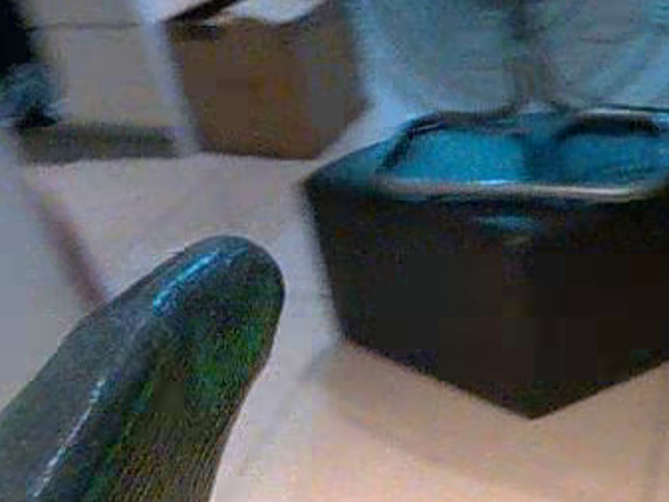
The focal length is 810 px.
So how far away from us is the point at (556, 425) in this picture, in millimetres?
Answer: 1013
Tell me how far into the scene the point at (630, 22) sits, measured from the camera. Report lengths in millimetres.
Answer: 833
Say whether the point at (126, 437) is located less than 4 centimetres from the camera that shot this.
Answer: nope
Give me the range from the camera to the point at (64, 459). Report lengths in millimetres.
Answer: 66
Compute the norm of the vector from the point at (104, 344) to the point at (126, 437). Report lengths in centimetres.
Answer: 1.1
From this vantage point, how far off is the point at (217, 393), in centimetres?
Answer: 9.0
